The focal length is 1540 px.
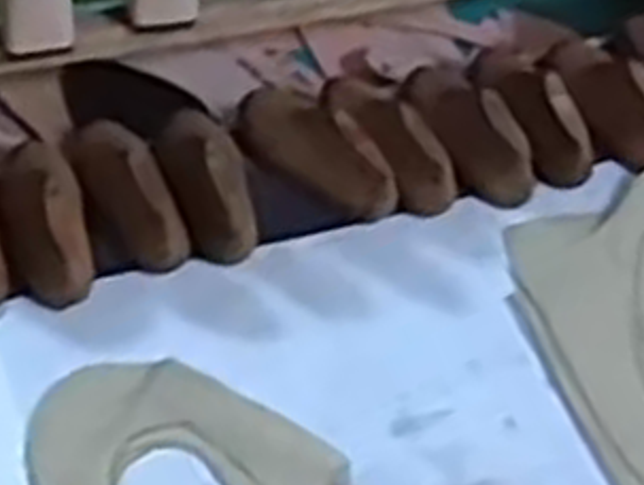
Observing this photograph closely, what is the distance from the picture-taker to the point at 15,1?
3.095 ft

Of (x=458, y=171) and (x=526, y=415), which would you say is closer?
(x=526, y=415)

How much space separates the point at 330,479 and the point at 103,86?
512mm

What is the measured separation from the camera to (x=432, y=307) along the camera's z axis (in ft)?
3.263

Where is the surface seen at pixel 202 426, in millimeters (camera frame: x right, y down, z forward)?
(-69, 107, 906)

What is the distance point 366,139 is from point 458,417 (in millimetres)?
194

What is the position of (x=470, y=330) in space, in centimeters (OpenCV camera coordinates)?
(9.3, 5.5, 97.6)

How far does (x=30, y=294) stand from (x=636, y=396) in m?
0.378

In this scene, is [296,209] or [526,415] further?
[296,209]

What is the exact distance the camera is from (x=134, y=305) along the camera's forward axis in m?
0.976

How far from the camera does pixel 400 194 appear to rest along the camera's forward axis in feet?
3.337

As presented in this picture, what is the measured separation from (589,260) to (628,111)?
125 mm

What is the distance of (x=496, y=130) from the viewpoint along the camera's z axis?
1039 millimetres

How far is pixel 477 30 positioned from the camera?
4.575ft

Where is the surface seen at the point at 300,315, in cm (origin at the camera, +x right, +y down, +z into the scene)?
(-1.4, 4.6, 98.3)

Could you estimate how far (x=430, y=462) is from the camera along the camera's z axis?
2.973 feet

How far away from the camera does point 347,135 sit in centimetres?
100.2

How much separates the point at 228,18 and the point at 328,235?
0.528 ft

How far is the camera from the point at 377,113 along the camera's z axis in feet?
3.361

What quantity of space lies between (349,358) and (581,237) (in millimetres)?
185
